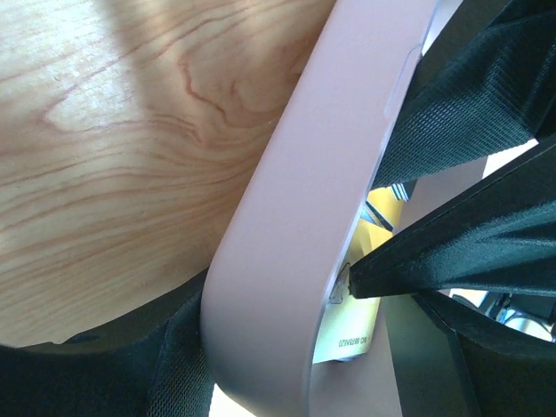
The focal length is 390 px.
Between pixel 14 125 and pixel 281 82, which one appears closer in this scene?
pixel 14 125

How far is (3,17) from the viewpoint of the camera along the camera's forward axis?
8.8cm

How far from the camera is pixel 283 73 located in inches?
5.64

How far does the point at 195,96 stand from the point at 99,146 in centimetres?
3.2

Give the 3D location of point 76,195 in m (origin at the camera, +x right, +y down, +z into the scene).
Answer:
(-0.055, -0.004, 0.110)

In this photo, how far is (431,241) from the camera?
0.272ft

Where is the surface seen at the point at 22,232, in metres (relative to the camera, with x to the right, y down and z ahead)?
(-0.066, 0.006, 0.104)

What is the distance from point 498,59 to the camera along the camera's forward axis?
0.299 ft

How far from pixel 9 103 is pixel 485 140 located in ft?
0.42

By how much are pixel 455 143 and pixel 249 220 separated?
67 millimetres

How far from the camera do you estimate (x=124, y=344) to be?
0.06 meters

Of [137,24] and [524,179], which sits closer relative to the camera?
[524,179]

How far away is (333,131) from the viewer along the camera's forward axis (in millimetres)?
98

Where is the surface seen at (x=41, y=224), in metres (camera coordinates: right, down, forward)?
(-0.062, 0.004, 0.107)

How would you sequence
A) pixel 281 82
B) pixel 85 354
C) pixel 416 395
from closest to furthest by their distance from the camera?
pixel 85 354, pixel 416 395, pixel 281 82

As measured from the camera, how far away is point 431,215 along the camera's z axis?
0.280 feet

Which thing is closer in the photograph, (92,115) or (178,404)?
(178,404)

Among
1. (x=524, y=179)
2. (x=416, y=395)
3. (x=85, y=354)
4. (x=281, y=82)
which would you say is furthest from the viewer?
(x=281, y=82)

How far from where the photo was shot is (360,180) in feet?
0.30

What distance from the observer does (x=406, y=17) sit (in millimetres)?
101

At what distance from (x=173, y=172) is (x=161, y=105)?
21mm

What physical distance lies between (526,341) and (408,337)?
0.130 feet
